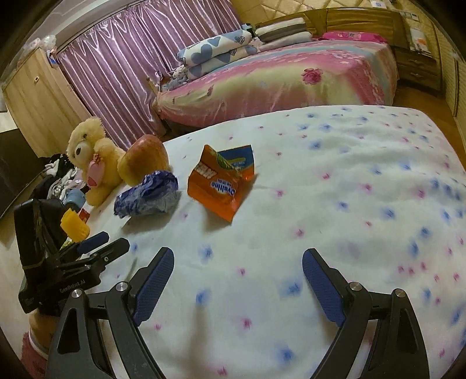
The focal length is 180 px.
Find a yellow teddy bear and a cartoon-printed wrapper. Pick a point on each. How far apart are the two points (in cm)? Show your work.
Yellow teddy bear: pixel (93, 153), depth ≈ 32.3 cm
Cartoon-printed wrapper: pixel (215, 182), depth ≈ 17.2 cm
Gap in the image plane ≈ 34.1 cm
Depth gap = 32.3 - 17.2 = 15.1 cm
Straight-line distance = sqrt(gap in the image plane^2 + depth gap^2) = sqrt(34.1^2 + 15.1^2) = 37.3 cm
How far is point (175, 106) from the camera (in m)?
1.21
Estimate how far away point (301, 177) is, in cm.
16.3
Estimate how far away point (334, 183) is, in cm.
14.3
